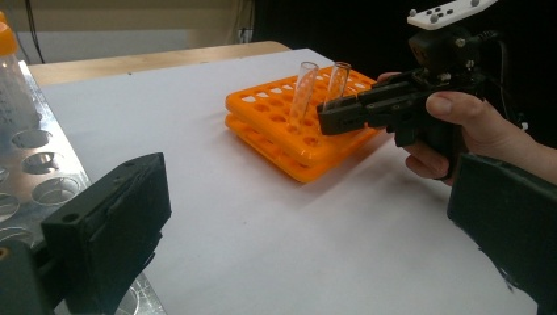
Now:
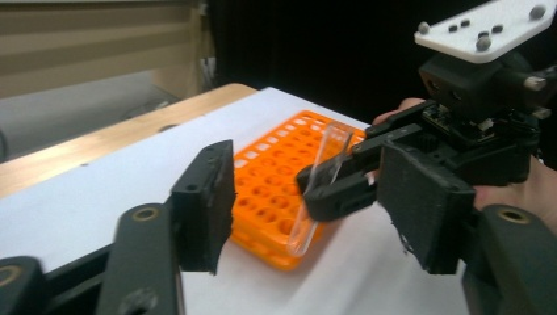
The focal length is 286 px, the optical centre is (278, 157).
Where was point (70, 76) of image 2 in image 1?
[112, 21]
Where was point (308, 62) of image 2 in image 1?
[344, 43]
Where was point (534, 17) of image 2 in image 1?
moved
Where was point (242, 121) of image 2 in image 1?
[277, 69]
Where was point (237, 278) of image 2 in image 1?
[257, 182]
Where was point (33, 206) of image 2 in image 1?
[84, 94]
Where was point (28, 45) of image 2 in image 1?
out of view
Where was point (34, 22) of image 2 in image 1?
out of view
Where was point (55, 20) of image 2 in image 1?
out of view
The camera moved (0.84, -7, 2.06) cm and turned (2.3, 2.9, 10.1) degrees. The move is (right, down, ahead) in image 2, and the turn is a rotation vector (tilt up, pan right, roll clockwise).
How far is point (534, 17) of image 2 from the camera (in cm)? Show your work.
Match in image 1: it moved, so can't triangulate
Depth by eye ≈ 13.3 cm
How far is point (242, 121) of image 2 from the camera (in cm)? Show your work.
Match in image 1: (277, 69)
Lens distortion: small
With the camera's turn undone = (277, 69) rotated by (-2.3, -2.9, -10.1) degrees = (248, 84)
Disparity in y = 84 − 121 = -37 px
Pixels from centre = 84 − 157 = -73 px
Depth = (focal length × move down − pixels from centre × move ahead) ÷ disparity = (286 × (-7) − (-73) × 2.06) ÷ (-37) = (-2002 − (-150.38)) ÷ (-37) = -1851.62 ÷ (-37) = 50.0 cm
